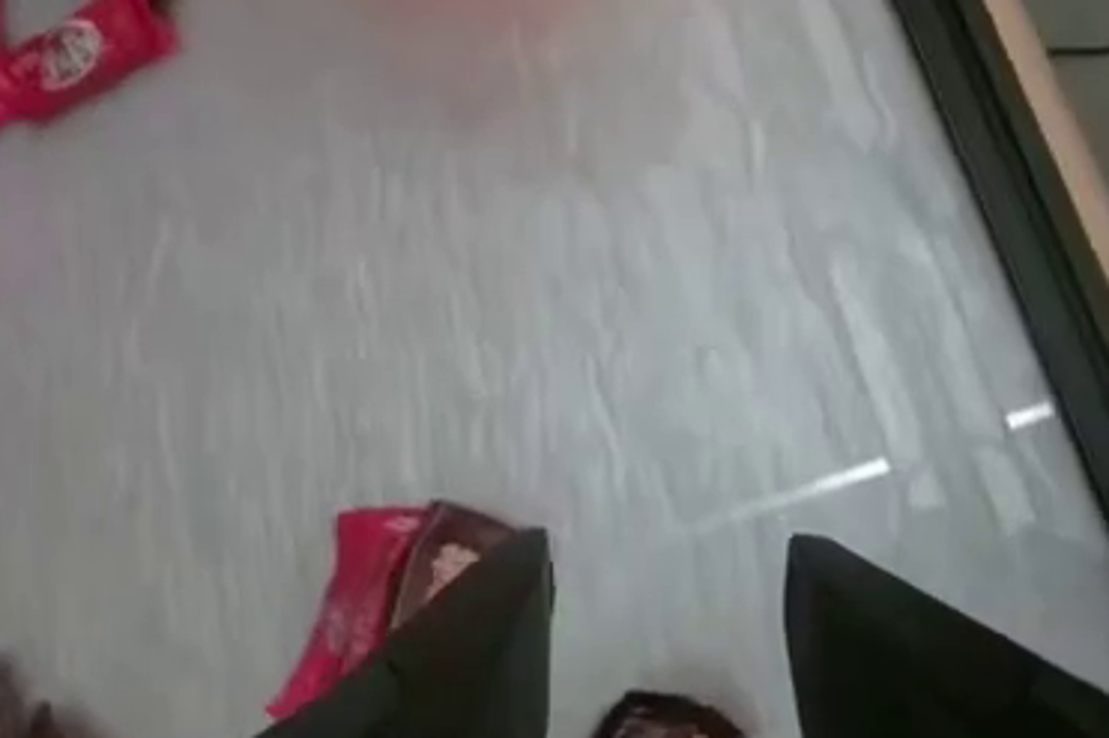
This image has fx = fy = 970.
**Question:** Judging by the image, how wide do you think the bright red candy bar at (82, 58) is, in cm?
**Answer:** approx. 3.0 cm

